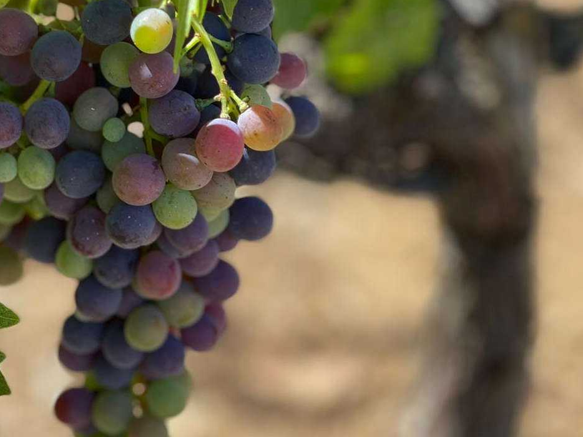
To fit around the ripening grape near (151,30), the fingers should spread 1 centimetre.
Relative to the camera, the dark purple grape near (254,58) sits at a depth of 33 centimetres.
